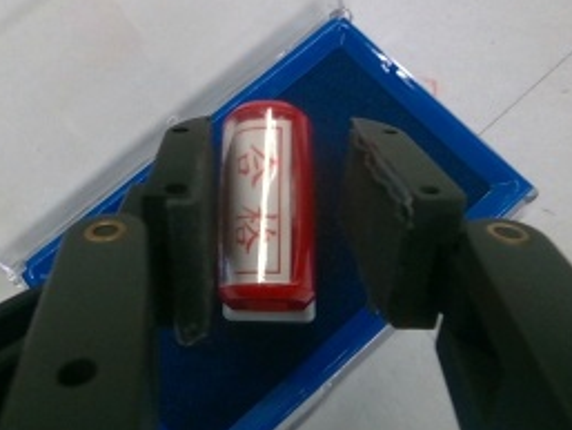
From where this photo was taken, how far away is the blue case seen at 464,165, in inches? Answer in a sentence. The z-distance from the camera to the blue case seen at 464,165 is 5.9 inches.
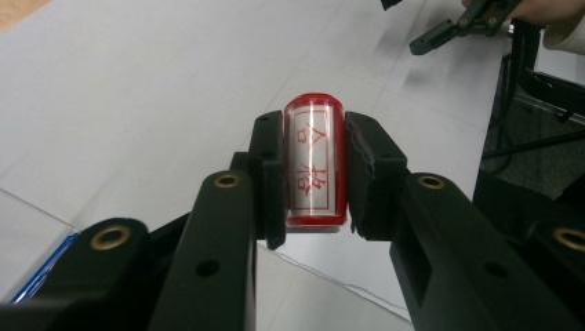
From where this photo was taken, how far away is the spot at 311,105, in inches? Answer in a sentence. The z-distance from the camera to the spot at 311,105 is 4.2 inches.
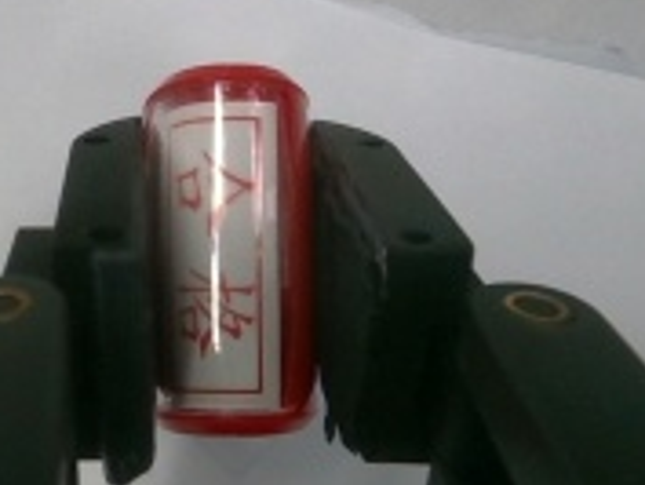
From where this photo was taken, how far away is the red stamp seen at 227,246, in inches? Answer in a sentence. The z-distance from the camera to the red stamp seen at 227,246 is 4.0 inches.
